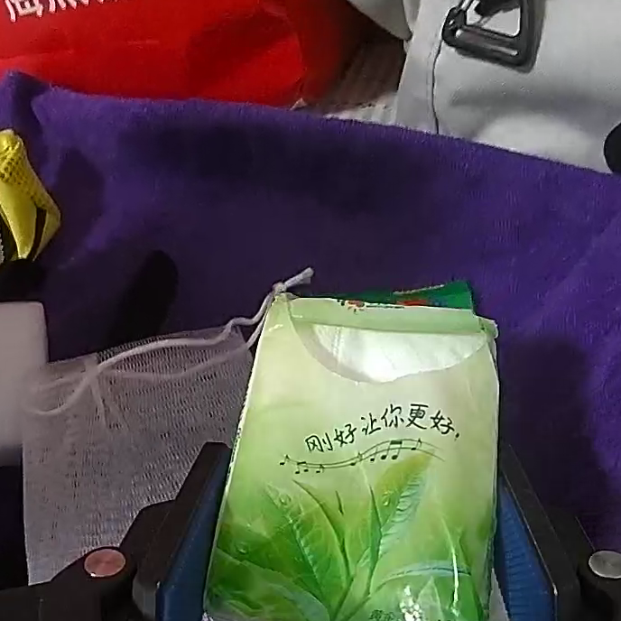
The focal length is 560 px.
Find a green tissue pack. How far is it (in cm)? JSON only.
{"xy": [358, 509], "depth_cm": 9.6}
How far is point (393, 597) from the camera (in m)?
0.087
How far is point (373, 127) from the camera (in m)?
0.197
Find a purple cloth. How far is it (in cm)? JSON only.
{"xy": [599, 284], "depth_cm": 15.8}
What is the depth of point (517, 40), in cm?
15.7
